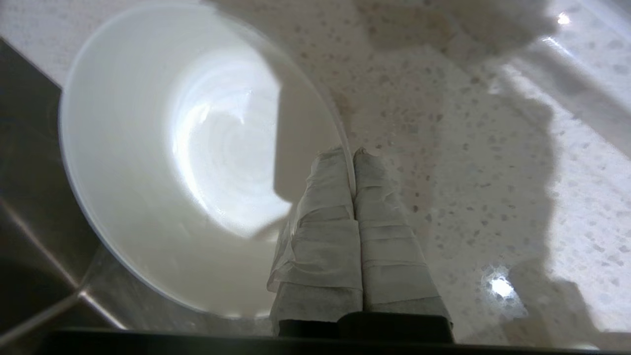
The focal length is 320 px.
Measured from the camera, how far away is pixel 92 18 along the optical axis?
6.91 inches

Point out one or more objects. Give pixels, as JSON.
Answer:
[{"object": "bowl", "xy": [147, 162]}]

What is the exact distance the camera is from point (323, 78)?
0.146m

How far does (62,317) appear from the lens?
489 millimetres

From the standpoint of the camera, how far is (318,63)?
14.5cm
